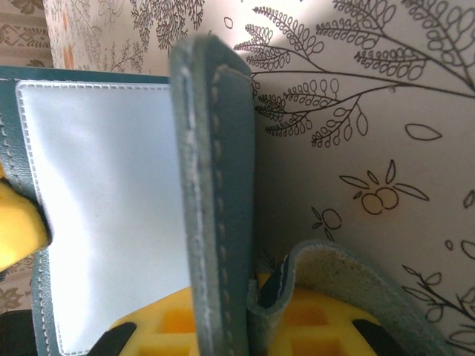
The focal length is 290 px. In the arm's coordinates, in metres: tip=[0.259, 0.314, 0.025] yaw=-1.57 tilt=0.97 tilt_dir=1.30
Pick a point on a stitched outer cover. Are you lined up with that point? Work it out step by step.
Stitched outer cover: at (13, 157)
Going straight down, the gripper lands at: (272, 275)
Gap right in the picture ≈ -0.035 m
Gap up in the picture ≈ 0.044 m
Picture right, in the arm's axes = (cos(yaw), sin(yaw)) = (cos(-1.57), sin(-1.57)) = (0.001, -1.000)
Picture up, in the arm's axes = (-sin(yaw), cos(yaw)) = (1.000, 0.001)
Move = gap right × picture right + gap up × picture up = -0.035 × (0.001, -1.000) + 0.044 × (1.000, 0.001) = (0.044, 0.035) m
Goal = tip + move = (0.259, 0.314) + (0.044, 0.035) = (0.303, 0.349) m
Distance to move = √(0.044² + 0.035²) = 0.056 m
Lined up (within 0.02 m)? 0.056 ≥ 0.02, so no
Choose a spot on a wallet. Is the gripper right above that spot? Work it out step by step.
Wallet: at (134, 165)
Going straight down, the gripper lands at: (272, 275)
Gap right in the picture ≈ -0.026 m
Gap up in the picture ≈ 0.039 m
Picture right, in the arm's axes = (cos(yaw), sin(yaw)) = (cos(-1.57), sin(-1.57)) = (0.001, -1.000)
Picture up, in the arm's axes = (-sin(yaw), cos(yaw)) = (1.000, 0.001)
Move = gap right × picture right + gap up × picture up = -0.026 × (0.001, -1.000) + 0.039 × (1.000, 0.001) = (0.039, 0.026) m
Goal = tip + move = (0.259, 0.314) + (0.039, 0.026) = (0.298, 0.340) m
Distance to move = √(0.039² + 0.026²) = 0.047 m
Lined up (within 0.02 m)? 0.047 ≥ 0.02, so no
